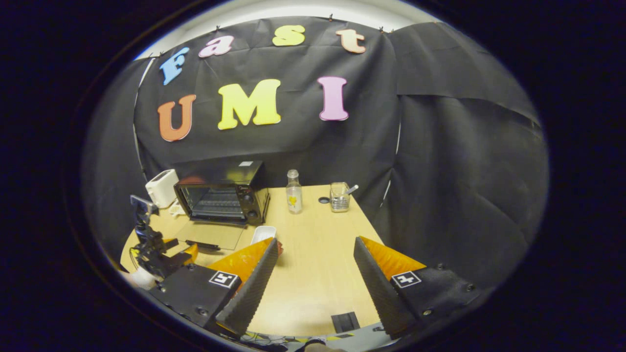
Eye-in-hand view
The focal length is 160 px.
Q: The oven at (222, 192) and pixel (307, 287): which of them is farther from the lens?
a. the oven at (222, 192)
b. pixel (307, 287)
A: a. the oven at (222, 192)
Q: What depth would a depth sensor at the camera report for pixel (199, 100)?
a. 25.2 inches
b. 45.4 inches
A: a. 25.2 inches
Q: What's the depth of pixel (299, 271) in this frame?
a. 14.1 inches
b. 8.9 inches
c. 5.7 inches
d. 22.3 inches
A: a. 14.1 inches
Q: camera to pixel (251, 102) distance pls
a. 14.0 inches
b. 27.9 inches
A: b. 27.9 inches
Q: Distance of pixel (392, 186) from the lens?
a. 11.0 inches
b. 35.4 inches
c. 19.7 inches
d. 63.6 inches
A: b. 35.4 inches
